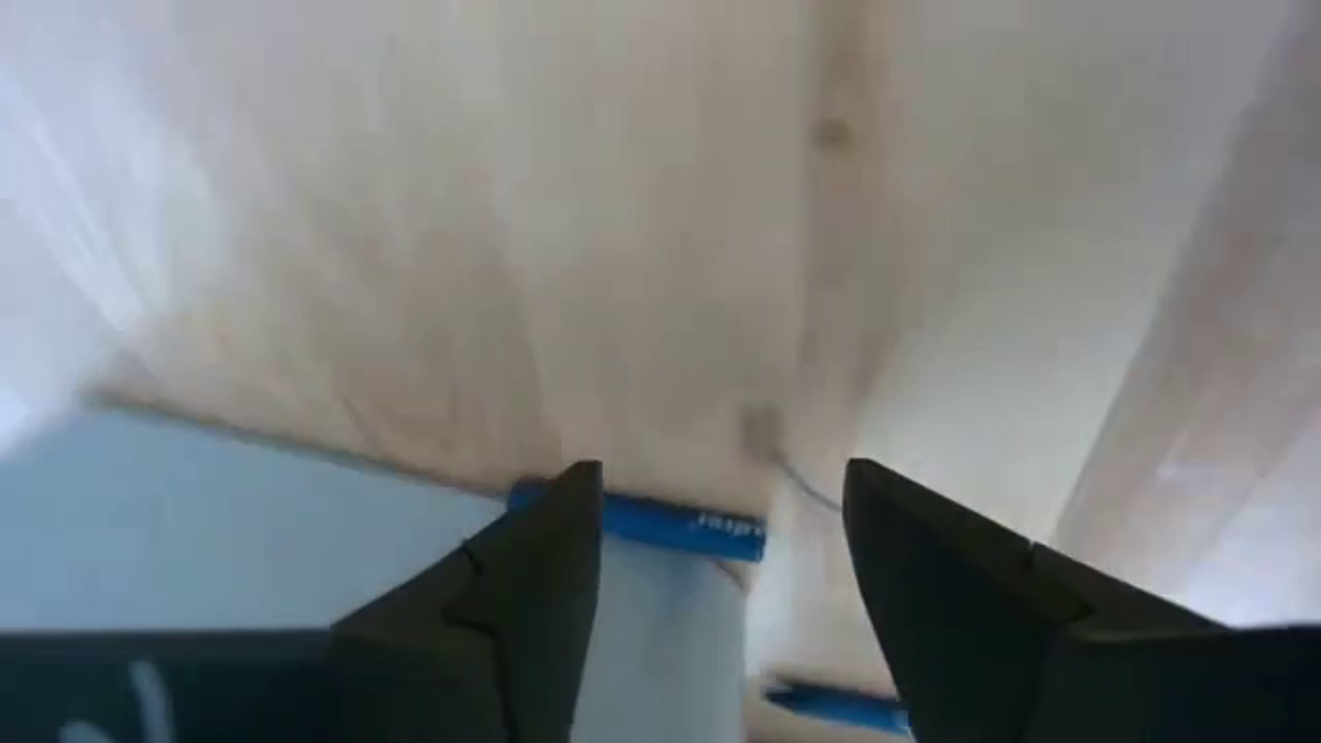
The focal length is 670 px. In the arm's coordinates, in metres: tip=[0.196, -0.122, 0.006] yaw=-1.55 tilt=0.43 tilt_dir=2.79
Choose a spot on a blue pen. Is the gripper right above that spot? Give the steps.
Blue pen: at (723, 535)
Spot straight below the gripper: (734, 439)
Offset right in the image ≈ 0.000 m
Offset up in the image ≈ -0.024 m
Image right, in the arm's axes = (cos(yaw), sin(yaw)) = (cos(-1.55), sin(-1.55)) = (0.021, -1.000)
Image up, in the arm's axes = (-sin(yaw), cos(yaw)) = (1.000, 0.021)
Move = offset right × image right + offset up × image up = 0.000 × (0.021, -1.000) + (-0.024) × (1.000, 0.021) = (-0.024, -0.001) m
Target = tip + move = (0.196, -0.122) + (-0.024, -0.001) = (0.172, -0.123) m
Length of the move = √((-0.024)² + (-0.001)²) = 0.024 m
Lined up (within 0.02 m)? 0.024 ≥ 0.02, so no
